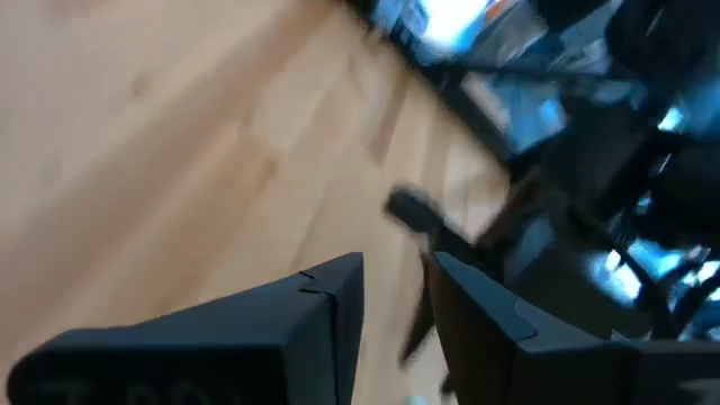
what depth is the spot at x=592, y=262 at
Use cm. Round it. About 18 cm
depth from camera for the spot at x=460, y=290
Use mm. About 79 mm
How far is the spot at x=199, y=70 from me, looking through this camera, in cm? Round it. About 27 cm
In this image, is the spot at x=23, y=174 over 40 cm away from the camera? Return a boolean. False
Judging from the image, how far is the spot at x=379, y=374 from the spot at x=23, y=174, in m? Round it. About 0.24 m
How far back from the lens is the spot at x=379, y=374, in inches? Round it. About 11 in
